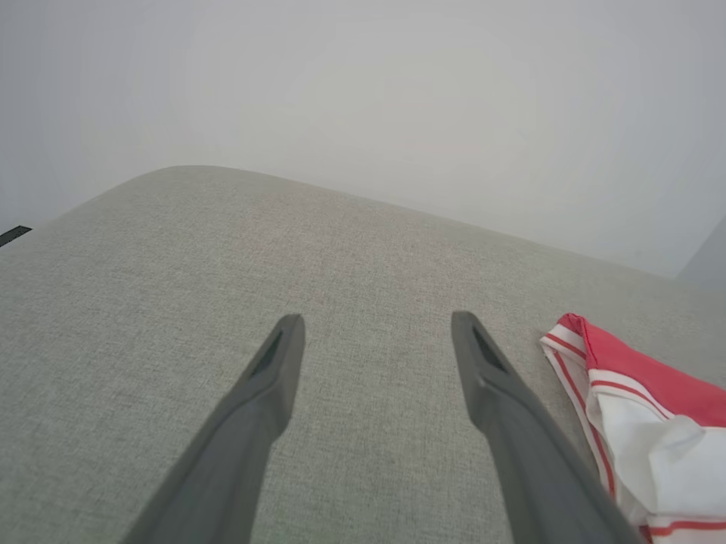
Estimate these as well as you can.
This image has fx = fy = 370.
depth from camera for pixel (532, 25)
Answer: The z-distance from the camera to pixel (532, 25) is 51.9cm.
depth from camera for pixel (138, 487)
Answer: The z-distance from the camera to pixel (138, 487) is 16.6cm.
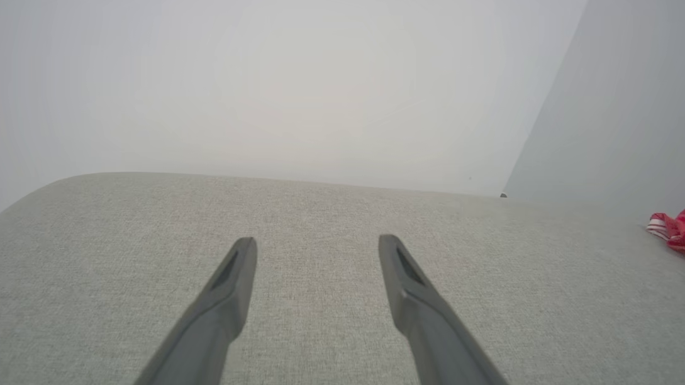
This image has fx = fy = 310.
depth from camera for pixel (396, 263)
Answer: The z-distance from the camera to pixel (396, 263) is 8.9cm.
depth from camera for pixel (39, 161)
Answer: The z-distance from the camera to pixel (39, 161) is 58.5cm.
